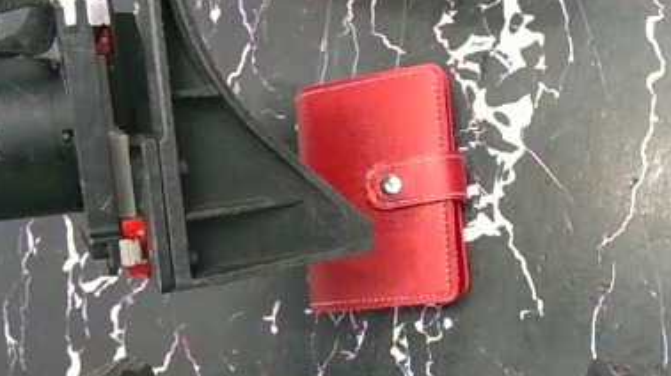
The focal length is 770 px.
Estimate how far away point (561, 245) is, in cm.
33.3
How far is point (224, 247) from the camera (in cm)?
26.7
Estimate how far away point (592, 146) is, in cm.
32.9
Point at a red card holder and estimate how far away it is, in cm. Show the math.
Position in the image: (373, 117)
Edge pixels: (376, 75), (392, 305)
Apparent size = √((392 - 376)² + (305 - 75)²) = 231 px
Physical size ≈ 10.3 cm
Depth = focal length × physical size / apparent size = 770 × 10.3 / 231 = 34.3 cm
